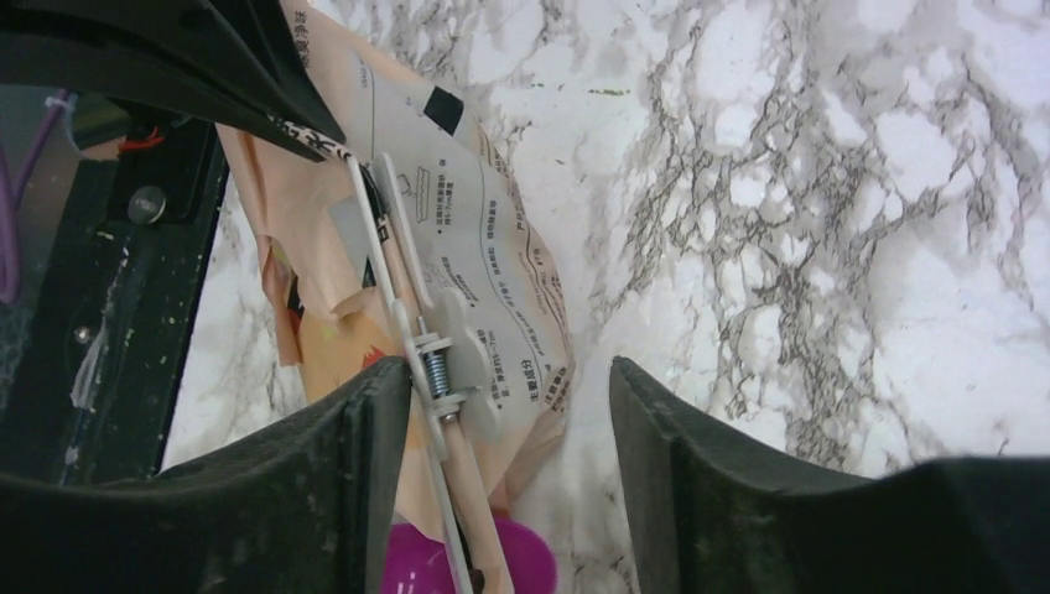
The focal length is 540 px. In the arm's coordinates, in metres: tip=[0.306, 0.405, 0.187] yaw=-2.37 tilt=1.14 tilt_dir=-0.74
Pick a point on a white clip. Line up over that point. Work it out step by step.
White clip: pixel (436, 339)
Where the gripper would land: (539, 393)
Error right in the image ≈ -0.027 m
Error up in the image ≈ 0.012 m
Image right, in the arm's axes = (cos(yaw), sin(yaw)) = (cos(-2.37), sin(-2.37)) = (-0.717, -0.697)
Image up, in the arm's axes = (-sin(yaw), cos(yaw)) = (0.697, -0.717)
Move = error right × image right + error up × image up = -0.027 × (-0.717, -0.697) + 0.012 × (0.697, -0.717) = (0.028, 0.010) m
Goal = tip + move = (0.306, 0.405) + (0.028, 0.010) = (0.334, 0.415) m
Length of the move = √(0.028² + 0.010²) = 0.030 m
Already lined up (within 0.02 m)? 0.030 ≥ 0.02, so no
